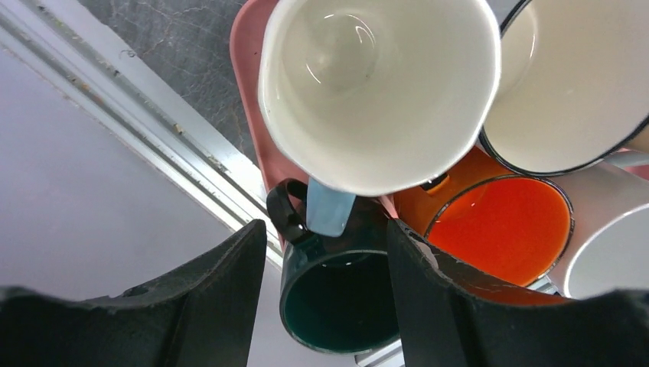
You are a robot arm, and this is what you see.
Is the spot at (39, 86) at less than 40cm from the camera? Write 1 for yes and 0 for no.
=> 1
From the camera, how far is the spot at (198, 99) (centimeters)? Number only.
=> 21.7
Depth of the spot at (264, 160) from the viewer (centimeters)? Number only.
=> 23.0
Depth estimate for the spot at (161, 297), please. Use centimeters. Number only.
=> 6.8
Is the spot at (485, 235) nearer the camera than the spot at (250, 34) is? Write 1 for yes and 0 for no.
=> 0
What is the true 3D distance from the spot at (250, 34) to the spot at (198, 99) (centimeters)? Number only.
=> 5.5
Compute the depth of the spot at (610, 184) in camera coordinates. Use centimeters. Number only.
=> 20.6
